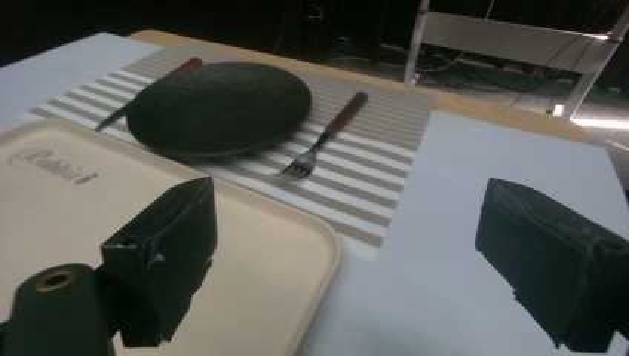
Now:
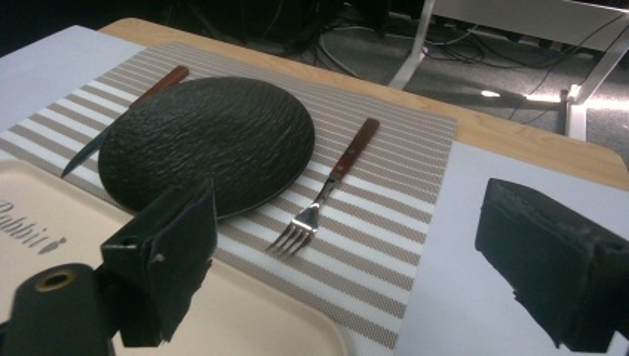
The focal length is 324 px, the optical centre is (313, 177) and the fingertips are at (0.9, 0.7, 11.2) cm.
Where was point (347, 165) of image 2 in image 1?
[339, 125]
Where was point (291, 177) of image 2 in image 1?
[290, 128]
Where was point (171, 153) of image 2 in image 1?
[188, 116]
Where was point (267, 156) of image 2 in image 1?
[271, 117]
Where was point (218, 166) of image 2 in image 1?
[229, 125]
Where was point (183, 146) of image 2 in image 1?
[198, 111]
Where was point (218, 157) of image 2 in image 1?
[228, 119]
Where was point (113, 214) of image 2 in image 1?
[139, 155]
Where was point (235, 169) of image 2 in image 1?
[243, 127]
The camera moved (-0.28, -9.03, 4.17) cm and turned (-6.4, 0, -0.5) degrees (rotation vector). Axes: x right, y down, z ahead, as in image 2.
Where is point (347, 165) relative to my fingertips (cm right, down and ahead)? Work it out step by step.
In image 1: (339, 125)
Lens distortion: small
With the camera's turn undone = (339, 125) rotated by (6.4, 0, 0.5) degrees = (340, 87)
Shift in y = 87 - 165 = -78 px
Pixels from centre = 87 - 177 = -90 px
Depth = (focal length · move down - pixels from centre · move ahead) / shift = (324 · (-9.03) - (-90) · 4.17) / (-78) = (-2925.72 - (-375.3)) / (-78) = -2550.42 / (-78) = 32.7 cm
Right of the camera = (x - centre x) · depth / focal length = (347 - 313) · 32.7 / 324 = 3.4 cm
Down from the camera = (y - centre y) · depth / focal length = (165 - 177) · 32.7 / 324 = -1.2 cm
From the fingertips = (right, down, depth) - fingertips = (3.4, -1.2, 32.7) - (0.9, 0.7, 11.2) = (2.5, -1.9, 21.5) cm
Is that point where the fingertips would close? no
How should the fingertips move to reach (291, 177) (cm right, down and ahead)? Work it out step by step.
In image 1: (290, 128)
Lens distortion: small
With the camera's turn undone = (290, 128) rotated by (6.4, 0, 0.5) degrees = (290, 90)
Shift in y = 90 - 177 = -87 px
Pixels from centre = 90 - 177 = -87 px
Depth = (focal length · move down - pixels from centre · move ahead) / shift = (324 · (-9.03) - (-87) · 4.17) / (-87) = (-2925.72 - (-362.79)) / (-87) = -2562.93 / (-87) = 29.5 cm
Right of the camera = (x - centre x) · depth / focal length = (291 - 313) · 29.5 / 324 = -2.0 cm
Down from the camera = (y - centre y) · depth / focal length = (177 - 177) · 29.5 / 324 = 0.0 cm
From the fingertips = (right, down, depth) - fingertips = (-2.0, 0.0, 29.5) - (0.9, 0.7, 11.2) = (-2.9, -0.7, 18.3) cm
Is that point where the fingertips would close? no
